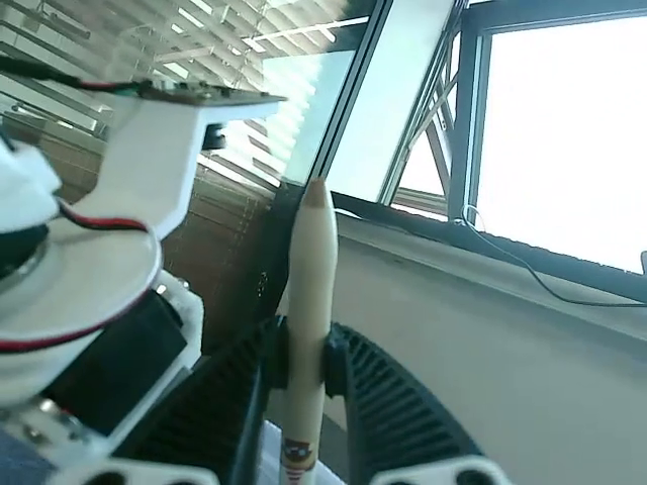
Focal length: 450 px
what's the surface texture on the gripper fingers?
ridged, with parallel ribs
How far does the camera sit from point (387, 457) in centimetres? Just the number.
8.1
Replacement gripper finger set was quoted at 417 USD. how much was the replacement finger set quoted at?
417 USD
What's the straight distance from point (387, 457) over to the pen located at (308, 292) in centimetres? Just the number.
4.5
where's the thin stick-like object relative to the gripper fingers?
held between them
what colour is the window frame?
dark grey
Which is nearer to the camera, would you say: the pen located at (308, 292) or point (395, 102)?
pen located at (308, 292)
